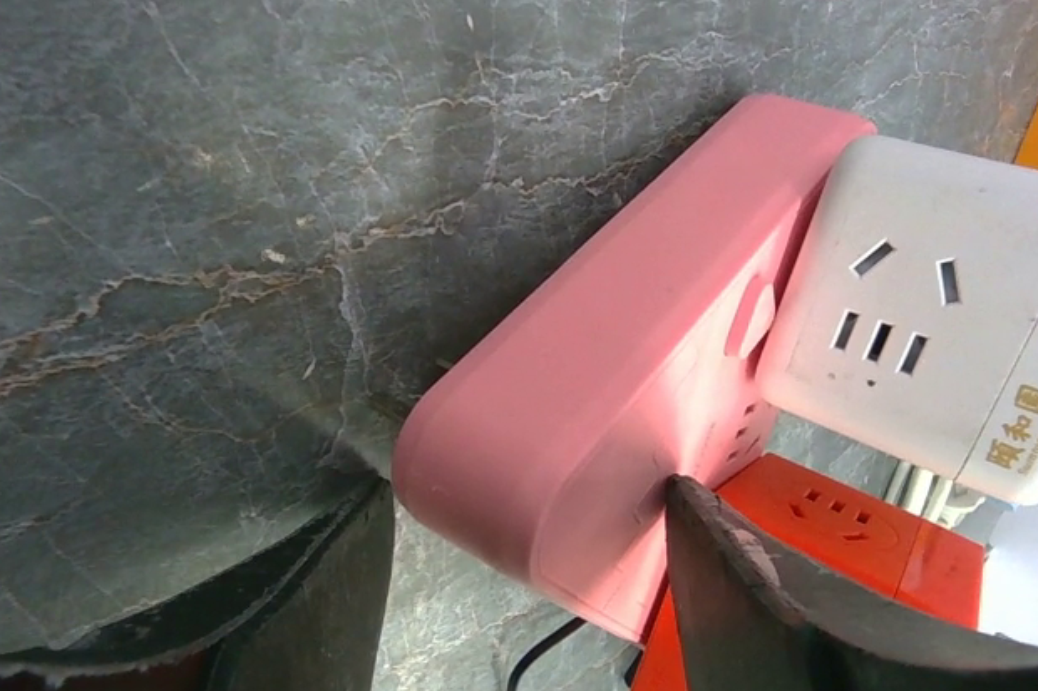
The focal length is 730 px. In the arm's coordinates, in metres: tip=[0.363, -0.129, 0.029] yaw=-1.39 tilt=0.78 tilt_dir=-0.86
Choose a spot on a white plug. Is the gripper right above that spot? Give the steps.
White plug: at (985, 278)
Where the gripper would land: (526, 488)
Offset right in the image ≈ 0.059 m
Offset up in the image ≈ 0.046 m
Image right, in the arm's axes = (cos(yaw), sin(yaw)) = (cos(-1.39), sin(-1.39)) = (0.180, -0.984)
Image up, in the arm's axes = (-sin(yaw), cos(yaw)) = (0.984, 0.180)
Move = offset right · image right + offset up · image up = 0.059 · (0.180, -0.984) + 0.046 · (0.984, 0.180) = (0.056, -0.050) m
Goal = tip + move = (0.363, -0.129) + (0.056, -0.050) = (0.419, -0.179) m
Distance to move = √(0.056² + (-0.050)²) = 0.075 m
Lined up (within 0.02 m)? 0.075 ≥ 0.02, so no
